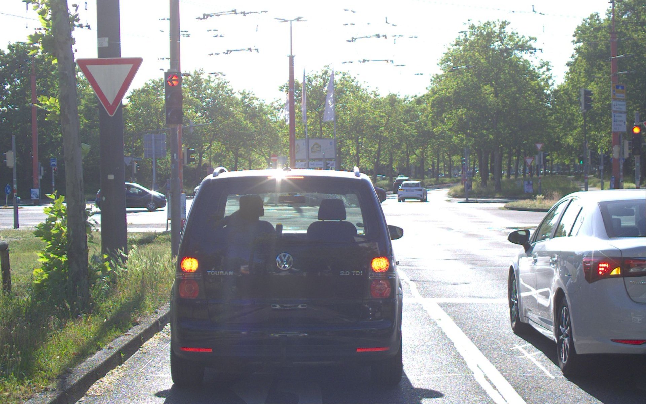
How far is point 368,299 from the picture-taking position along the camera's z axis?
798cm

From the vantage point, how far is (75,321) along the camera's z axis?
11.4m

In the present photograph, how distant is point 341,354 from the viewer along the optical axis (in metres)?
7.94

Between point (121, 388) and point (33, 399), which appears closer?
point (33, 399)

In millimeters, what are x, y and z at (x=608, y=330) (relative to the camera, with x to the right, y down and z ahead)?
(2068, 944, 8275)

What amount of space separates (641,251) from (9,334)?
502 cm

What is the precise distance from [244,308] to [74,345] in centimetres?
217

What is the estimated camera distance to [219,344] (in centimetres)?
800

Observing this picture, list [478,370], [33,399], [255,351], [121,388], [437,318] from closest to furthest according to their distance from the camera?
[33,399], [255,351], [121,388], [478,370], [437,318]

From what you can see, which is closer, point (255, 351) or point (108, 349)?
point (255, 351)

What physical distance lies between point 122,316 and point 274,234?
2.56 metres

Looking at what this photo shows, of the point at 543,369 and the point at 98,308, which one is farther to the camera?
the point at 98,308

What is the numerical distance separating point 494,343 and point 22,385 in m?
4.95

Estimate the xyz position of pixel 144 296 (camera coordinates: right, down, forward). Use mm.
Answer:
(-2008, 1113, 13096)

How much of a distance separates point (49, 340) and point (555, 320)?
4313 mm

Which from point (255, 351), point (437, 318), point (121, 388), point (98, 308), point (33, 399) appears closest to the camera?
point (33, 399)

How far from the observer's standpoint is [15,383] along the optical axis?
7.69 meters

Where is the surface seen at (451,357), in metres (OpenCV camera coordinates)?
(1.15, 1.40, 10.18)

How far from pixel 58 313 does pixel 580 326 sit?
489cm

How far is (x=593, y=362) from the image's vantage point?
879 cm

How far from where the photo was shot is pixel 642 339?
26.7ft

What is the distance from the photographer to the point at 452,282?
1800 cm

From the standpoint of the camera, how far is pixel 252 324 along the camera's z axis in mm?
8009
